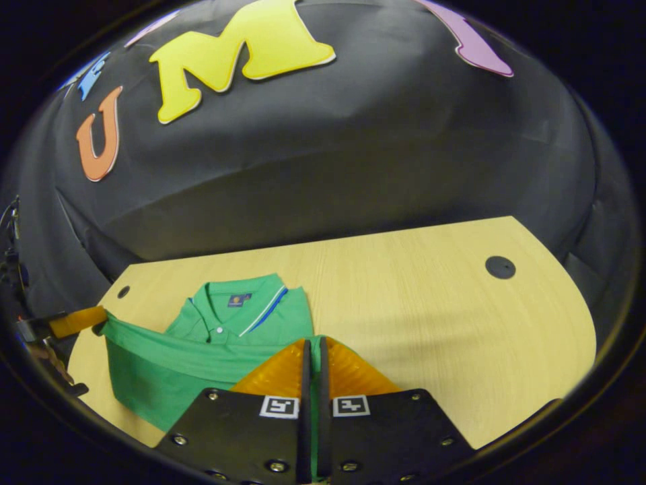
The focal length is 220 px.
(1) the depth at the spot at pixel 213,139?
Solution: ~291 millimeters
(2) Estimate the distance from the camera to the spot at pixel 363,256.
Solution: ~341 millimeters
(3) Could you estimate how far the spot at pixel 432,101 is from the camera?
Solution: ~230 millimeters
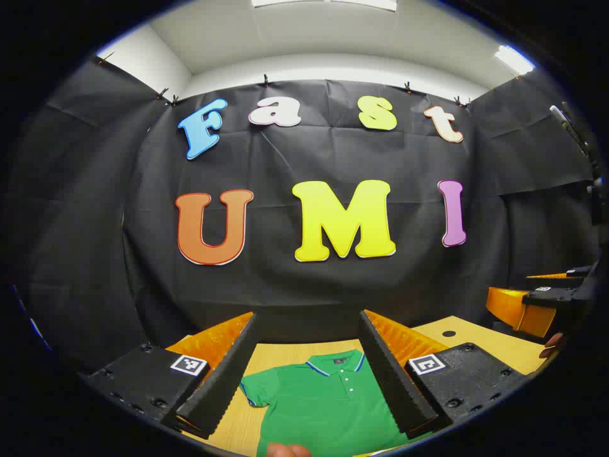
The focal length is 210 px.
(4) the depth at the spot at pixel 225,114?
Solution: ~787 millimeters
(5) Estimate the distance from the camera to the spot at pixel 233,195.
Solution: ~687 millimeters
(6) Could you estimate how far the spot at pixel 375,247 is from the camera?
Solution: ~625 millimeters
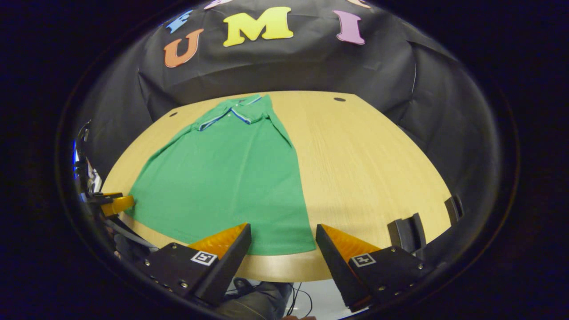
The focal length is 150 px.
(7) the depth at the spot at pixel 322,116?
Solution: ~405 millimeters
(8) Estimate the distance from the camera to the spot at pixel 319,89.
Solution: ~635 millimeters
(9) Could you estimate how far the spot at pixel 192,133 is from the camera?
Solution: ~366 millimeters
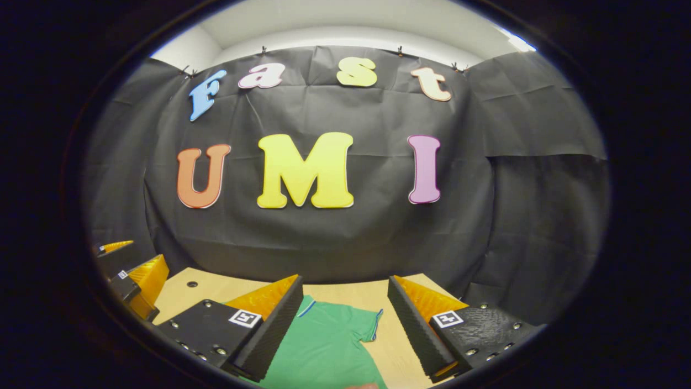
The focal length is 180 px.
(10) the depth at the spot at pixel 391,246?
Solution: ~654 millimeters
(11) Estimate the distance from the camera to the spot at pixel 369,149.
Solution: ~651 millimeters
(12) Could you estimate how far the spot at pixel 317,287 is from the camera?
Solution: ~580 millimeters
